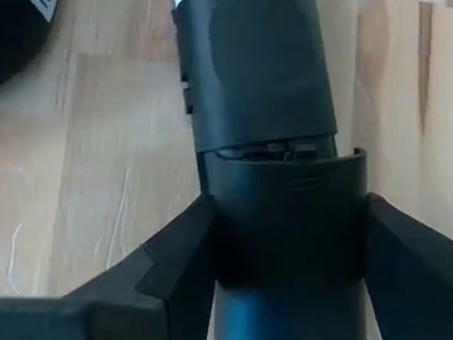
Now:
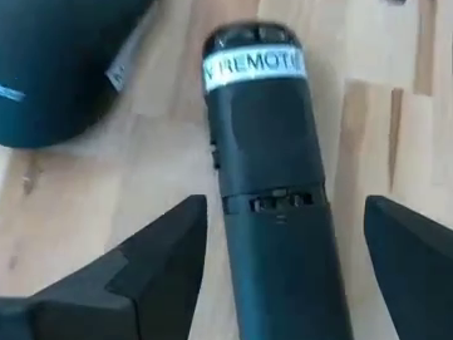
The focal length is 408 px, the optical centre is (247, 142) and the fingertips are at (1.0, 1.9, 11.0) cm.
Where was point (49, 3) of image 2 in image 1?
out of view
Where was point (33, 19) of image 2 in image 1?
out of view
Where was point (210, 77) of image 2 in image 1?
out of view
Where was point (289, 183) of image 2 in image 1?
[288, 135]
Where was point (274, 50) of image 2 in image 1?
out of view
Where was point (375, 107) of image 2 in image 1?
[399, 26]
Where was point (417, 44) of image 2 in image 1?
out of view
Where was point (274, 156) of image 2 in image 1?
[267, 94]
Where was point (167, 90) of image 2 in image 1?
[120, 17]
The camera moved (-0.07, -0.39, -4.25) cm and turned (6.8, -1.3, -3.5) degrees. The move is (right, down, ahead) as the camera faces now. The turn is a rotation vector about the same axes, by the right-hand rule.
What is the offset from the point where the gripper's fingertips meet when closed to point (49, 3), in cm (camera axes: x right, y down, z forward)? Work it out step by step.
Same point in image 1: out of view, so can't triangulate
Depth ≈ 13.5 cm
Right of the camera = (x − centre x) × depth / focal length = (49 − 247) × 13.5 / 408 = -6.6 cm
Down from the camera = (y − centre y) × depth / focal length = (3 − 142) × 13.5 / 408 = -4.6 cm
From the fingertips = (right, down, depth) − fingertips = (-6.6, -4.6, 13.5) − (1.0, 1.9, 11.0) = (-7.6, -6.5, 2.5) cm
Between the fingers? no
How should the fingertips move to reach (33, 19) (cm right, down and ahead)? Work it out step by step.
Same point in image 1: out of view, so can't triangulate
Depth ≈ 13.4 cm
Right of the camera = (x − centre x) × depth / focal length = (33 − 247) × 13.4 / 408 = -7.0 cm
Down from the camera = (y − centre y) × depth / focal length = (19 − 142) × 13.4 / 408 = -4.0 cm
From the fingertips = (right, down, depth) − fingertips = (-7.0, -4.0, 13.4) − (1.0, 1.9, 11.0) = (-8.0, -5.9, 2.4) cm
Between the fingers? no
